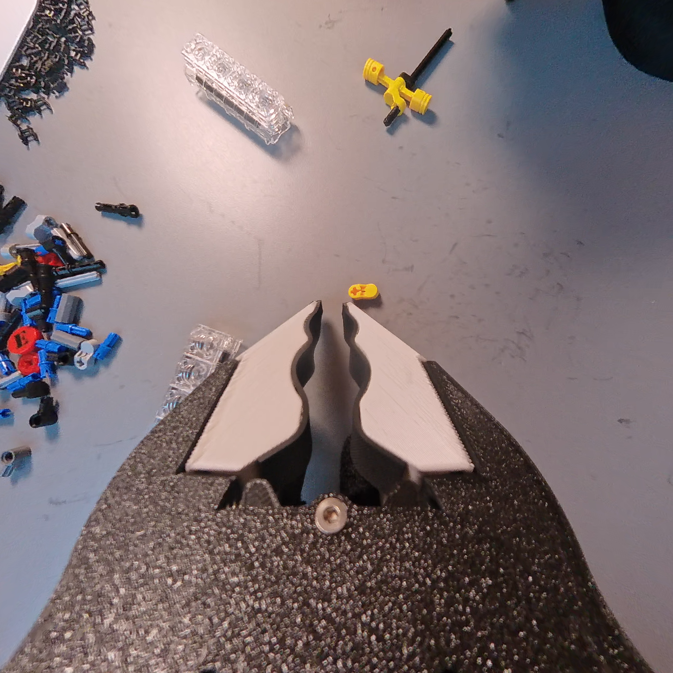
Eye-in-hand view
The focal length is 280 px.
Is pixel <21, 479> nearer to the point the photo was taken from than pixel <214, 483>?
nope
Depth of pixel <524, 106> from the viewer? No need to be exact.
17 centimeters
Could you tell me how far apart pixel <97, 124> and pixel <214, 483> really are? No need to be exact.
23 centimeters
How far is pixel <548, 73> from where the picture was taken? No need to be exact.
17 centimeters
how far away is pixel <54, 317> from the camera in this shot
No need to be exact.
16 centimeters
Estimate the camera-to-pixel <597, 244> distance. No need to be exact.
16 centimeters
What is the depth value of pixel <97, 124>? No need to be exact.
18 centimeters
